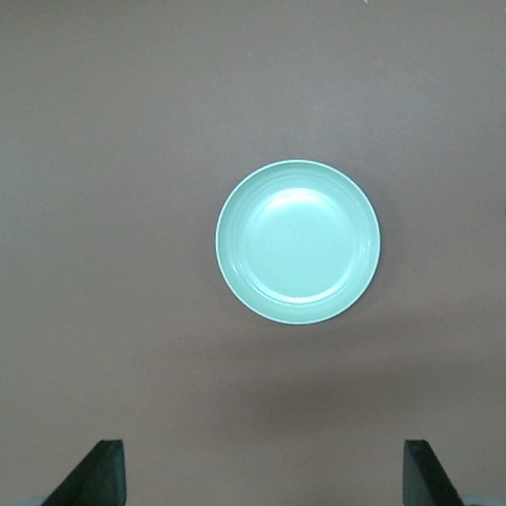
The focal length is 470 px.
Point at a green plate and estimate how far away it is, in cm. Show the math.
Pixel: (298, 242)
Edge pixels: (239, 183), (356, 300)
Size in the image = sqrt((356 - 239)^2 + (300 - 183)^2) = 165 px
Physical size ≈ 19.8 cm
Distance from the camera = focal length * physical size / size in the image = 470 * 19.8 / 165 = 56.4 cm
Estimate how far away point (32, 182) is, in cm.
60.7
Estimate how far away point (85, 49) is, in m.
0.580
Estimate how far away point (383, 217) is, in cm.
57.9
